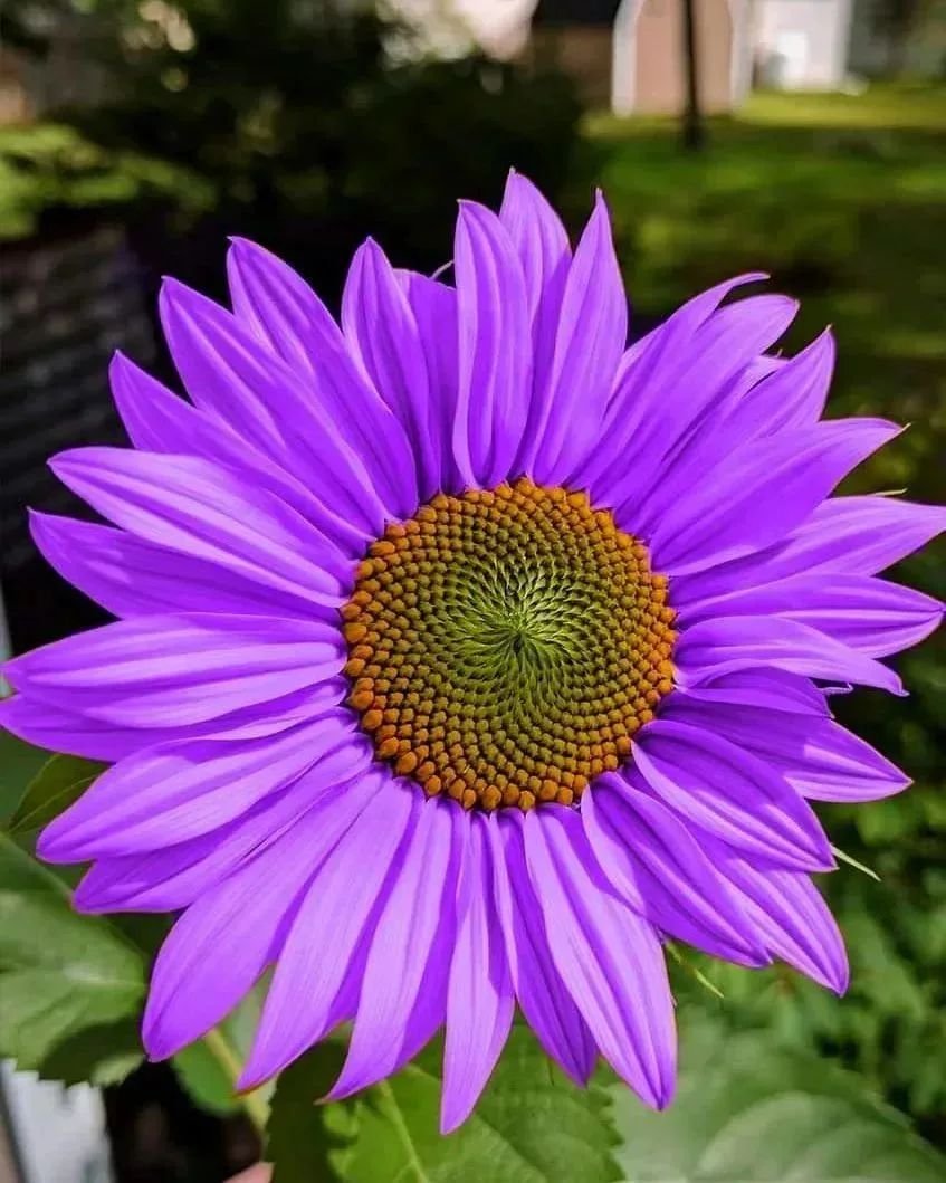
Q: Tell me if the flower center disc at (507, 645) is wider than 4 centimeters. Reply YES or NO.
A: YES
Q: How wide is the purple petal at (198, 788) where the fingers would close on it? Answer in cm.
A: About 1.5 centimeters, judging by the image.
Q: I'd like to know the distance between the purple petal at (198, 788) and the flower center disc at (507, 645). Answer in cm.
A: They're about 6.8 centimeters apart.
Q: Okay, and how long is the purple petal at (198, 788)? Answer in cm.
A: 5.7 centimeters or so.
